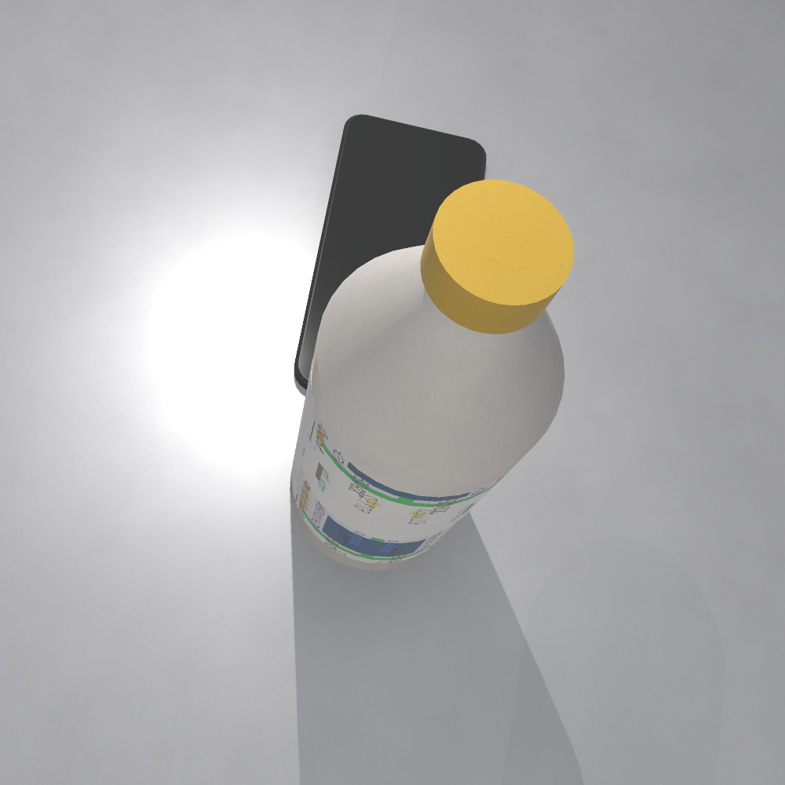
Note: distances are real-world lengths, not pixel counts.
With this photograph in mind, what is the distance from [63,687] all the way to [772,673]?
10.78 inches

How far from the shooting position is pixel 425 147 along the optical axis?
40.1 cm

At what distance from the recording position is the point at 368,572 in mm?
328

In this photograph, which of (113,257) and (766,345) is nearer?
(113,257)

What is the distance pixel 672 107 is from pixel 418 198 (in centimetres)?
16.3

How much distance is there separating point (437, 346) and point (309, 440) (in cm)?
7.9

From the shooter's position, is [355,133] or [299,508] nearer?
[299,508]

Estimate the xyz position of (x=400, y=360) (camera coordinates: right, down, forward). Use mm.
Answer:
(2, -7, 194)

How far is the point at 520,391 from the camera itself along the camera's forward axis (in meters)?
0.200

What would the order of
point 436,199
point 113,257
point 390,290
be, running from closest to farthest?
point 390,290 → point 113,257 → point 436,199

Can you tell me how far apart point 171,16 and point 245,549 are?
0.885 feet

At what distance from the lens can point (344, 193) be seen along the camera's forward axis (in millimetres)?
383

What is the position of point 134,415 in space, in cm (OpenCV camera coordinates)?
(-10.4, 0.9, 33.6)

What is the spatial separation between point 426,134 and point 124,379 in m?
0.185

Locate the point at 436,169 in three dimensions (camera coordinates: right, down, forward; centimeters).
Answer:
(2.1, -10.6, 39.7)

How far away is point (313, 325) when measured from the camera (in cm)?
35.5

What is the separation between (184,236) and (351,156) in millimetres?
86

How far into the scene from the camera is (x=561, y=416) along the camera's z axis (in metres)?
0.368

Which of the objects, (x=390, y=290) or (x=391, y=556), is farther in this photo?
(x=391, y=556)

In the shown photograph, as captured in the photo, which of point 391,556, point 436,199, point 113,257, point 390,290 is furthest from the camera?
point 436,199

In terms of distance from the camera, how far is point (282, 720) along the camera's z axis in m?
0.302

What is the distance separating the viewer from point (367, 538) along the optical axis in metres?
0.280

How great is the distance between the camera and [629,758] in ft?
1.041
